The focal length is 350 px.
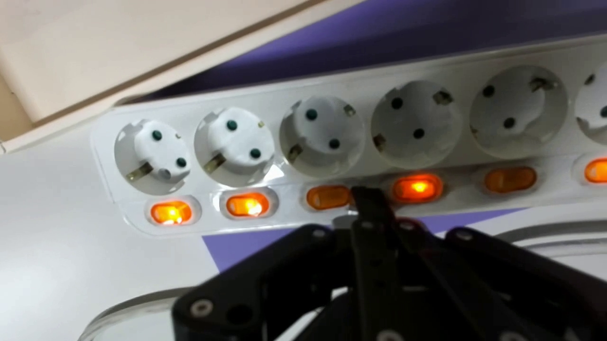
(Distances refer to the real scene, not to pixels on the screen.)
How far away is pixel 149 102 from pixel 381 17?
0.121 meters

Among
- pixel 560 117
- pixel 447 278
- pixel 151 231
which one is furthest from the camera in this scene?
pixel 151 231

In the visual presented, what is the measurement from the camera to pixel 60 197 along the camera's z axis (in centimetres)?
22.8

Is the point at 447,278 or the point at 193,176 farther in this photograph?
the point at 193,176

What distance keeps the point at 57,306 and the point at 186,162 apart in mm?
173

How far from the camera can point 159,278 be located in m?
0.244

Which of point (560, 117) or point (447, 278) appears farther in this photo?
point (560, 117)

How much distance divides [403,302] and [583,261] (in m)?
0.196

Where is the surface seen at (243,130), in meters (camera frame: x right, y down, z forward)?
(-0.033, -0.022, 0.182)

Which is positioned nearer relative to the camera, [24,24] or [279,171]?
[279,171]

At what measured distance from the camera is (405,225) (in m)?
0.128

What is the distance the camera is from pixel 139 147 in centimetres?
18.6

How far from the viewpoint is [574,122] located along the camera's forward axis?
0.488 ft

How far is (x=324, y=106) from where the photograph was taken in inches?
6.79

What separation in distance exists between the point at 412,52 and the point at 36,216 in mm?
260

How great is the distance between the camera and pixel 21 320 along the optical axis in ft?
0.877

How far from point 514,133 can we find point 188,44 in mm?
172

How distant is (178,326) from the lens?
7.9cm

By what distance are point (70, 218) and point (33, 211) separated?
25 millimetres

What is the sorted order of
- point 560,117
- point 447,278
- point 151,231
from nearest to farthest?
1. point 447,278
2. point 560,117
3. point 151,231

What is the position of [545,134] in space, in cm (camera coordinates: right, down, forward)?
(10.7, -1.7, 15.6)

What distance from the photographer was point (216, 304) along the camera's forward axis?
87mm

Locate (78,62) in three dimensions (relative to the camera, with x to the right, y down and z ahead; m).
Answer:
(-0.128, -0.062, 0.197)
